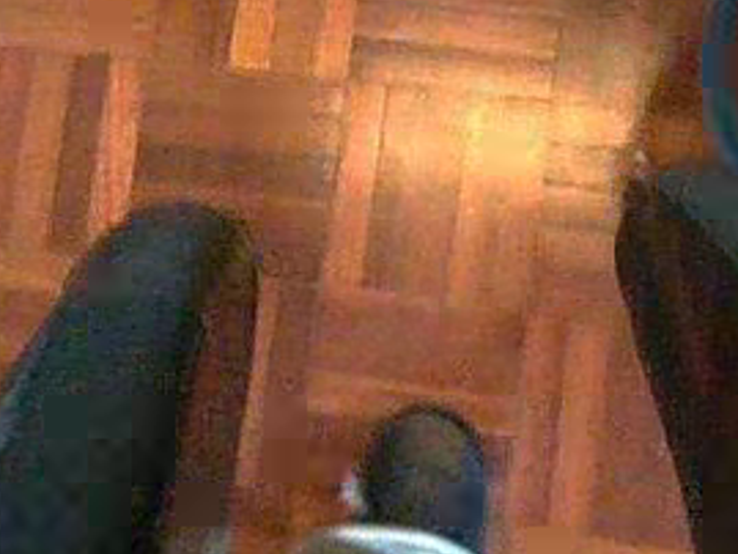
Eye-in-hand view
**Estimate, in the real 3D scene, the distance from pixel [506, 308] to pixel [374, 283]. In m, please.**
~0.081 metres

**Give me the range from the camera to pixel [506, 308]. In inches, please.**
~26.4 inches

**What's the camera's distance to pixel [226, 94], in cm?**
~69.1 centimetres

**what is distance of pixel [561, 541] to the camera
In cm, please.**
~67.3 centimetres

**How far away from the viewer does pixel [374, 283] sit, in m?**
~0.683 metres

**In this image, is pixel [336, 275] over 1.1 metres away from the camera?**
no

